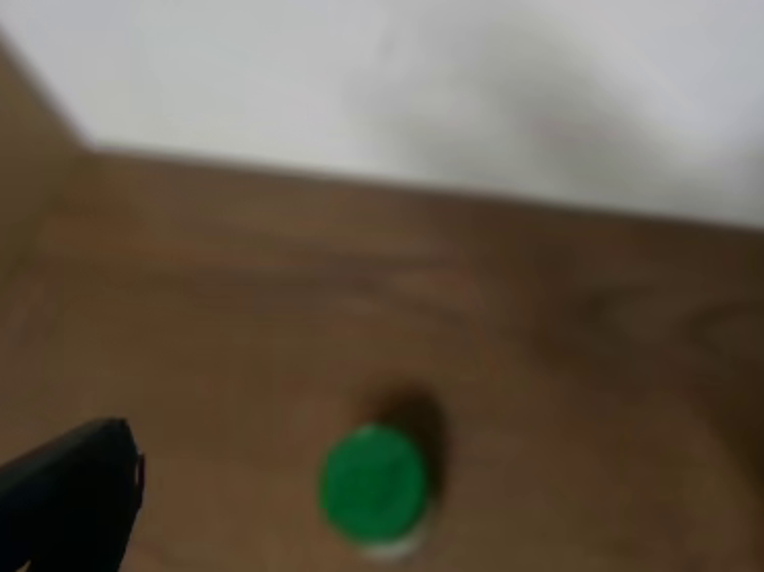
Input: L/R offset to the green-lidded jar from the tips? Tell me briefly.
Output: 5.4cm to the left, approximately.
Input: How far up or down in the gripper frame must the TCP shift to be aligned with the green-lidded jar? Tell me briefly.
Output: The green-lidded jar is 25.3cm down.
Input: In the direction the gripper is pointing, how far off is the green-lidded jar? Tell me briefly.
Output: About 21.8cm.
